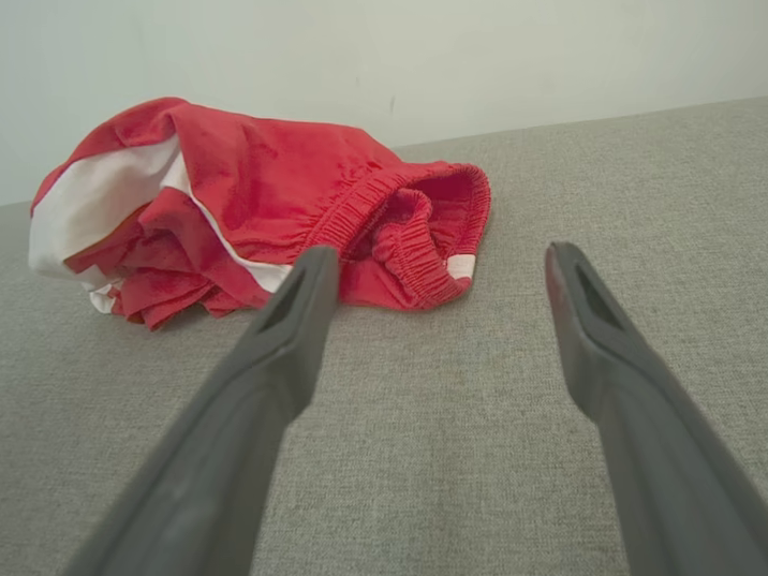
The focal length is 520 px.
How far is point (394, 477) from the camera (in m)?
0.199
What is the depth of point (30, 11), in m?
0.599
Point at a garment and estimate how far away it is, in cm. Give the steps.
Location: (194, 193)
Edge pixels: (38, 192), (473, 264)
Size in the image = √((473 − 38)² + (264 − 192)²) = 441 px
Actual size ≈ 20.8 cm
Depth = focal length × actual size / size in the image = 520 × 20.8 / 441 = 24.5 cm
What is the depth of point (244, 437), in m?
0.071
